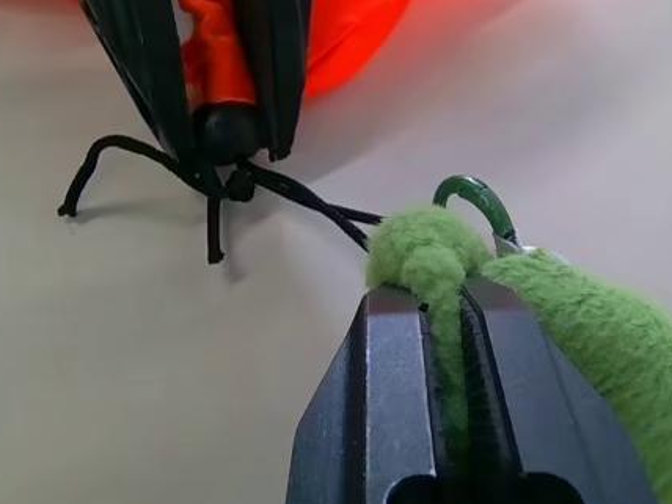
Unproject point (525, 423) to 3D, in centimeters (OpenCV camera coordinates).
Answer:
(1.9, 1.8, 6.2)

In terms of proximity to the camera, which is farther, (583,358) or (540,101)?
(540,101)

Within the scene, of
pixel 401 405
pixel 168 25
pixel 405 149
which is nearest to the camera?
pixel 401 405

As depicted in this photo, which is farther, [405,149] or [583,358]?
[405,149]

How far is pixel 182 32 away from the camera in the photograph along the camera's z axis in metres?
0.141

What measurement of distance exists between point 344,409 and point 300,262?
0.089 m

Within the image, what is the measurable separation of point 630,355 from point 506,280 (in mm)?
21

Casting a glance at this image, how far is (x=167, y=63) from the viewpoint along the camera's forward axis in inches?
5.04

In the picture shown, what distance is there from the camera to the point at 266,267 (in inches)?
5.95

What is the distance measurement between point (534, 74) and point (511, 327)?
0.527 ft

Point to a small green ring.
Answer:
(474, 193)

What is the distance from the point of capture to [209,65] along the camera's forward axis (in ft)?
0.448

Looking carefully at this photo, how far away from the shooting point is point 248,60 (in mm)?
139

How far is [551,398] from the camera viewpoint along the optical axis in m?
0.065

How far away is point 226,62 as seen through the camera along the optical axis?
0.137m

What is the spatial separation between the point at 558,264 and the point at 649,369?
0.022 meters

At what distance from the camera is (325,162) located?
0.172 meters

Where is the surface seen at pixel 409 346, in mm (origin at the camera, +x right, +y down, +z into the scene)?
(8, 11, 71)

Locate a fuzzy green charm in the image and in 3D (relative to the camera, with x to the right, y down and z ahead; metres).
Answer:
(616,369), at (0.039, 0.016, 0.083)
